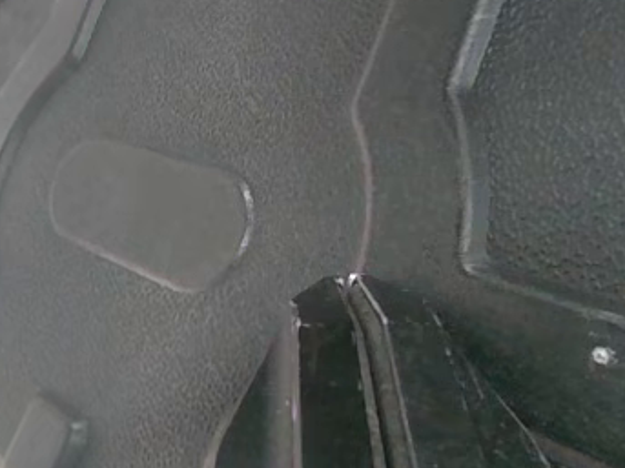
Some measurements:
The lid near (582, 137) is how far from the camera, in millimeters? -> roughly 98 millimeters
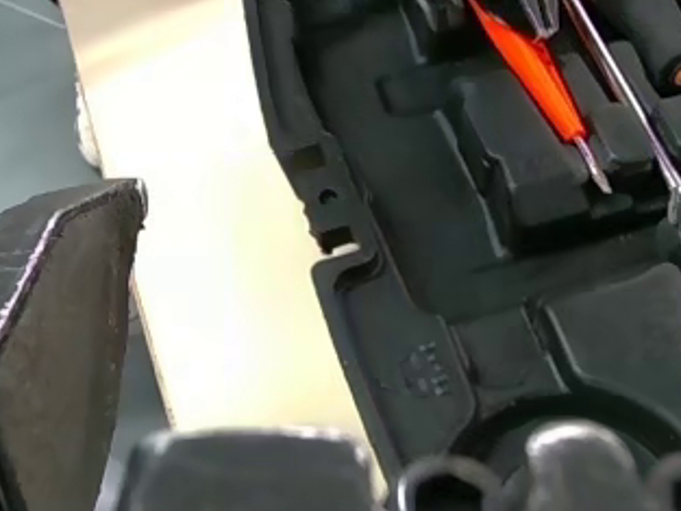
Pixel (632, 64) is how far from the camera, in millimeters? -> roughly 240 millimeters
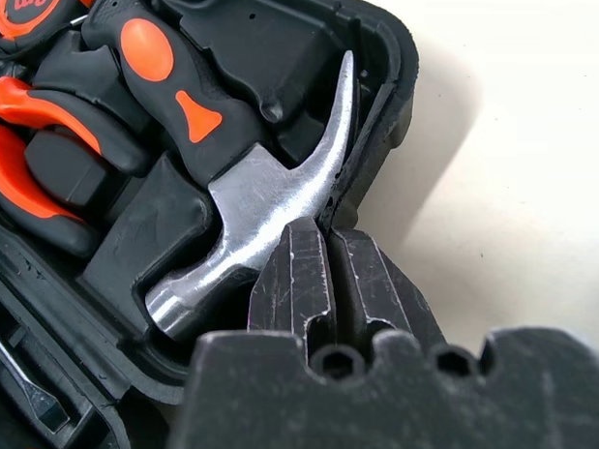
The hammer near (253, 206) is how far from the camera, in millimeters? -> roughly 113 millimeters
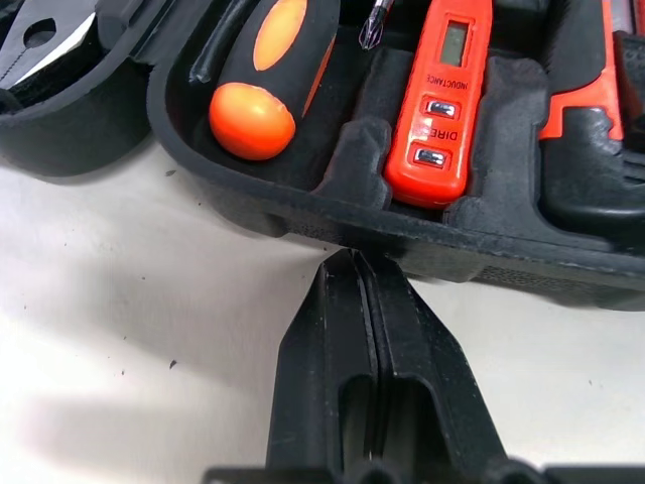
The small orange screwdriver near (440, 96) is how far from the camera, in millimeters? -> roughly 97 millimeters
